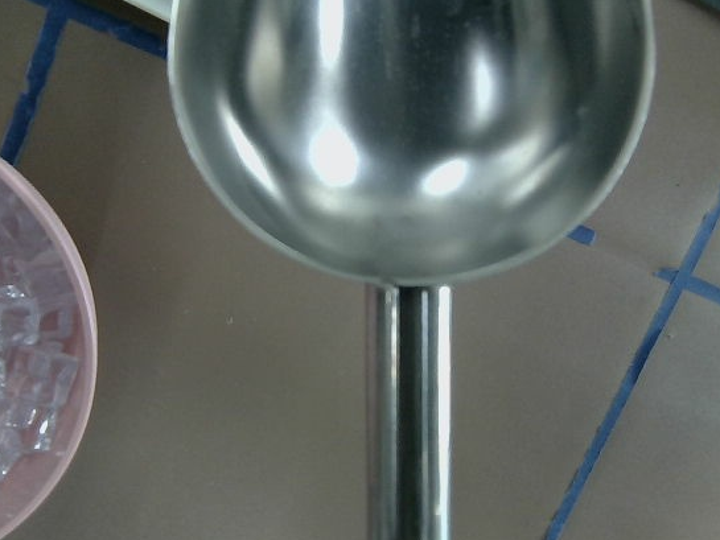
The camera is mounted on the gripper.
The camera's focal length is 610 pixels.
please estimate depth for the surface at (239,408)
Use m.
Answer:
0.359 meters.
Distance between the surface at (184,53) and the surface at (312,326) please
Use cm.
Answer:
That's roughly 22.9 centimeters.
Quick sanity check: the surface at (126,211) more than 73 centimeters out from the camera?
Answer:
No.
